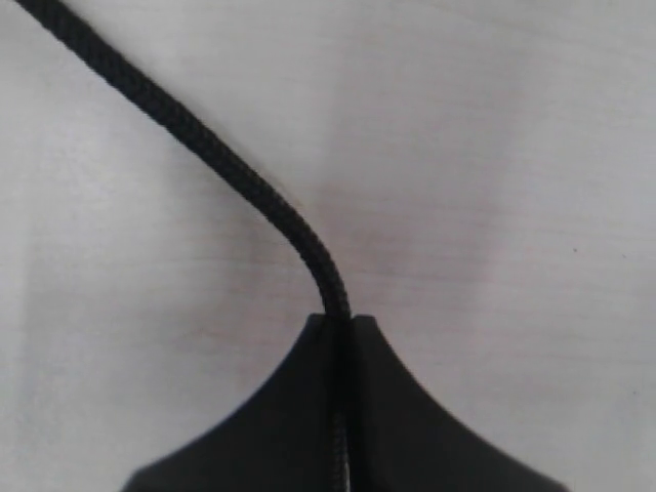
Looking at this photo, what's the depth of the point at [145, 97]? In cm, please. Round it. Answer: about 12 cm
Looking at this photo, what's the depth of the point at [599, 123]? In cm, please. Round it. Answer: about 14 cm
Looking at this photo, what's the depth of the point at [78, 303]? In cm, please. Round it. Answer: about 13 cm
